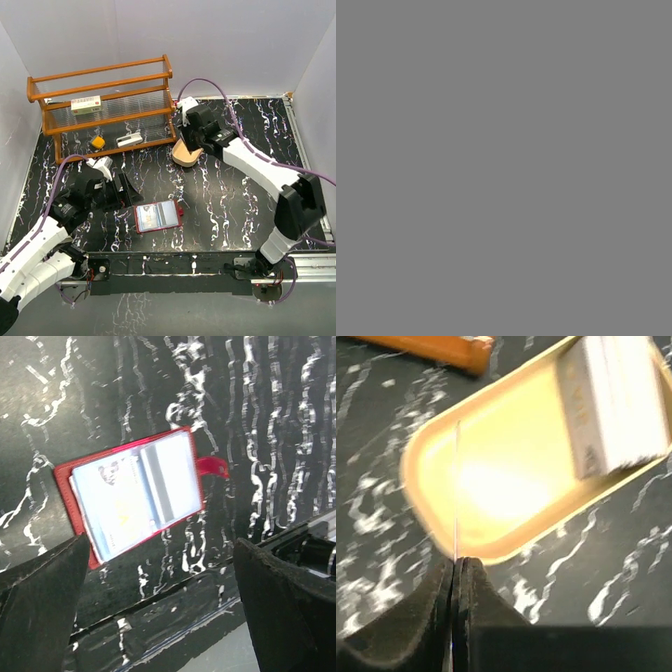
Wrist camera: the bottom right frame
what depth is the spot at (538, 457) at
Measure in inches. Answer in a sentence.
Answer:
The spot at (538, 457) appears at a camera distance of 12.5 inches.
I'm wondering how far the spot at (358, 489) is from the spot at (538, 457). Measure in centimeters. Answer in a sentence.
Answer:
The 3D distance between the spot at (538, 457) and the spot at (358, 489) comes to 13.3 centimeters.
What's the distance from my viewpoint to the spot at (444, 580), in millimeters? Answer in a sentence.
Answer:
Seen from the camera, the spot at (444, 580) lies at a depth of 120 millimeters.
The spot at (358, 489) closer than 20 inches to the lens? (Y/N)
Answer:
Y.
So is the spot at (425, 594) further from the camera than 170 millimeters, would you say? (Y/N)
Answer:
N.
